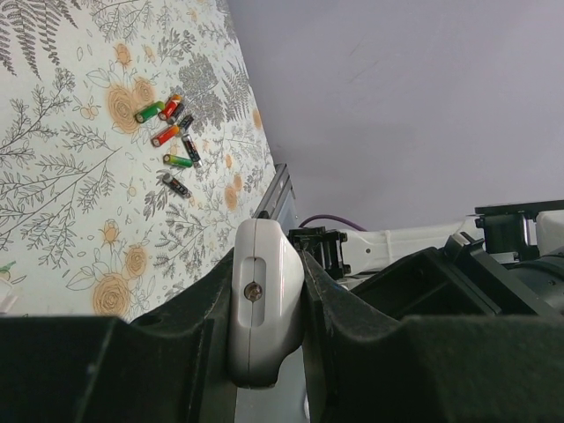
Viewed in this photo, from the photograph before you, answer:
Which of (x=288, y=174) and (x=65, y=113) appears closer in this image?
(x=65, y=113)

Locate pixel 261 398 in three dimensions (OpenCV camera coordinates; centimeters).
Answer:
(-2.2, 28.6, 53.3)

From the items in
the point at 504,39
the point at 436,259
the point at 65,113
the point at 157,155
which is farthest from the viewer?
the point at 504,39

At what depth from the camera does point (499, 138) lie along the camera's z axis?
65.6 centimetres

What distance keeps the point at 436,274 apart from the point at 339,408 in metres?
0.140

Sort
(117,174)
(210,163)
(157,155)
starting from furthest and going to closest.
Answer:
(210,163)
(157,155)
(117,174)

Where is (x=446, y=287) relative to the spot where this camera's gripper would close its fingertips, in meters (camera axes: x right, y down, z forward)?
(0.090, 0.020, 0.029)

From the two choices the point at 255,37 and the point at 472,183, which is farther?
the point at 472,183

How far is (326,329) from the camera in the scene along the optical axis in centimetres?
6.8

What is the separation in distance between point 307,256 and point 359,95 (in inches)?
24.13

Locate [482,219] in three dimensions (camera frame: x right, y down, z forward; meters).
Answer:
(0.279, 0.007, 0.460)

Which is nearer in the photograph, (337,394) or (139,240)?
(337,394)

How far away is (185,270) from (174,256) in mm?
26

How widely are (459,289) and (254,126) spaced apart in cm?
52.8

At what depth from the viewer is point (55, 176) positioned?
0.247 meters

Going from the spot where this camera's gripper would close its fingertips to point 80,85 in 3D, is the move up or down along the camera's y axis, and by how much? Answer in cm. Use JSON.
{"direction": "up", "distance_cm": 12.3}

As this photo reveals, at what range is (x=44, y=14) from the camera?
0.832 ft

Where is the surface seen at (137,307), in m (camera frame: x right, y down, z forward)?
(-0.124, 0.084, 0.309)

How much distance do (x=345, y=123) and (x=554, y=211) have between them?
397 mm

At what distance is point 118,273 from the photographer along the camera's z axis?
11.55 inches

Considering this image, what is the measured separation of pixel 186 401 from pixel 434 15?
69.2cm

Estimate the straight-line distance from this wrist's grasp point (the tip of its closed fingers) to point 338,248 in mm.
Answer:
349

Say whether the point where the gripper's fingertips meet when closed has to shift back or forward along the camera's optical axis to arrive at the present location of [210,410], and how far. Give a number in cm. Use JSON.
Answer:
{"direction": "back", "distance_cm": 7.6}

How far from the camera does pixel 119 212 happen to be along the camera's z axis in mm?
302

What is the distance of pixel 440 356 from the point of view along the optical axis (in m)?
0.032

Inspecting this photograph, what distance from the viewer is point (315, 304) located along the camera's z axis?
3.41 inches

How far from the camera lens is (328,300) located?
89 mm
